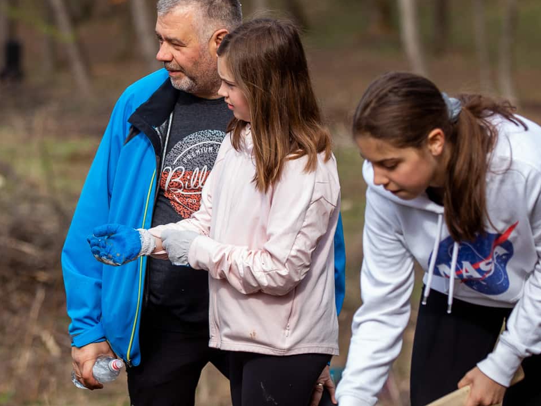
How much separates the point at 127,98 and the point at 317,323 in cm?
91

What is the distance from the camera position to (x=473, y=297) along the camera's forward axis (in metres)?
3.30

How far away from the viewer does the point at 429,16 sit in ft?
100

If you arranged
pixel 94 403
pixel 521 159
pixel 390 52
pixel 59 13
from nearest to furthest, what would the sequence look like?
pixel 521 159 < pixel 94 403 < pixel 59 13 < pixel 390 52

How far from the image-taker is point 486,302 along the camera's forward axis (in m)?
3.30

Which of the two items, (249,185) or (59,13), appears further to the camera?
(59,13)

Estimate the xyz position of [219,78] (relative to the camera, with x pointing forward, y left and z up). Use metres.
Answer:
(3.42, 0.16, 0.38)

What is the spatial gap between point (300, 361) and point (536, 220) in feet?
2.41

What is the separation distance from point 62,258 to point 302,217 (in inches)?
32.3

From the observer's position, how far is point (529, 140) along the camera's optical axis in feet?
9.97

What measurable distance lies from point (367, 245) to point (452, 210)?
0.35m

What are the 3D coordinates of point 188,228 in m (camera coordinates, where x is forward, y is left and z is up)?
(3.24, 0.24, -0.07)

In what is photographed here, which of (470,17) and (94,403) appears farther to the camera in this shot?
(470,17)

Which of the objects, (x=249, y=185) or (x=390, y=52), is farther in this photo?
(x=390, y=52)

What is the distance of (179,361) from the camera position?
336 centimetres

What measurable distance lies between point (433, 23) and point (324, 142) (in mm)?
25742

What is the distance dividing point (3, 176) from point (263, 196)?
8.67 metres

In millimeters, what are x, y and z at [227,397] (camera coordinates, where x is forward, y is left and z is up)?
(7293, 283, -1263)

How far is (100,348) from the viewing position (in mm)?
3371

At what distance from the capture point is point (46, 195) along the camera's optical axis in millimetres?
10002

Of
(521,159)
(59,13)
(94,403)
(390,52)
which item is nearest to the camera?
(521,159)

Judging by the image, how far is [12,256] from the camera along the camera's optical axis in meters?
8.16

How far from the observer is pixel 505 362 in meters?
3.05
